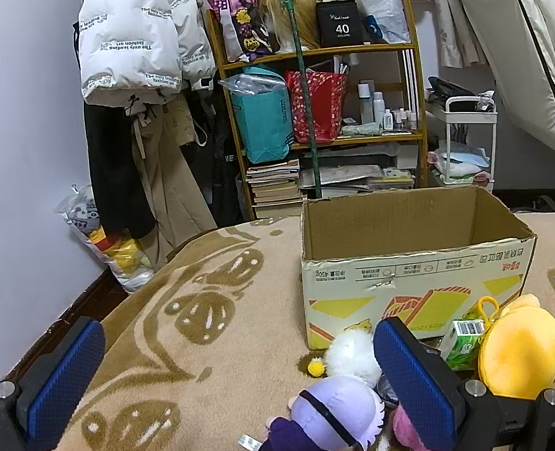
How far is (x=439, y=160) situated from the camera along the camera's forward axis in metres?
0.993

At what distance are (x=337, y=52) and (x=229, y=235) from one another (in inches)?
29.15

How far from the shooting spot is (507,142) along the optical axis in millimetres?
1202

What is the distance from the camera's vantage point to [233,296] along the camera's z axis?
0.432 m

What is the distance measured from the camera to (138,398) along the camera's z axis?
0.968 feet

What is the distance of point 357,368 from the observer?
0.840 feet

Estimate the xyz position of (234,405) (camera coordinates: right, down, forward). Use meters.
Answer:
(-0.038, 0.174, 0.274)

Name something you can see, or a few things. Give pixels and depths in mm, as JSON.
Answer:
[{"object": "purple-haired doll", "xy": [327, 424], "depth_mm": 205}, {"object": "beige patterned blanket", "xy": [191, 356], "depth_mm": 350}, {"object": "white fluffy ball", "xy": [351, 353], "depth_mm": 264}, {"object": "open cardboard box", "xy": [416, 273], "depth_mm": 263}, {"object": "green carton", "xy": [463, 343], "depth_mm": 232}, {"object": "pink bear", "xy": [416, 450], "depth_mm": 189}]

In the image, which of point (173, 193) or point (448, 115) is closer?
point (448, 115)

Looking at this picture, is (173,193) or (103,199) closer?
(103,199)

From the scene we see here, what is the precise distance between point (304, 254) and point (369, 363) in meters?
0.114

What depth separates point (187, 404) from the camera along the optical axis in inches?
10.99

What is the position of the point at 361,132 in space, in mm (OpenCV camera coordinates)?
(306, -331, 1092)

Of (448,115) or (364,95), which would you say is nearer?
(448,115)

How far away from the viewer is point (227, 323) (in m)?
0.387

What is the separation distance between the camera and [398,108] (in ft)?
3.983

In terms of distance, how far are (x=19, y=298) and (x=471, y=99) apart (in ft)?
5.213

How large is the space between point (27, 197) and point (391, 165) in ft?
4.357
